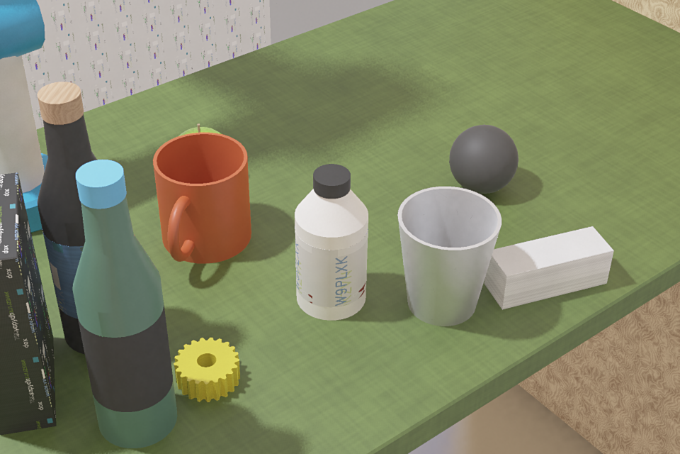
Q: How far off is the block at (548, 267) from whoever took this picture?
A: Seen from the camera, the block at (548, 267) lies at a depth of 92.3 cm.
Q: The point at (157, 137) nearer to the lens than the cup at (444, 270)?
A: no
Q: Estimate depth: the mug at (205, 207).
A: The mug at (205, 207) appears at a camera distance of 94.0 cm.
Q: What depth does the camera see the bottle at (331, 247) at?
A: In this image, the depth of the bottle at (331, 247) is roughly 87.2 cm.
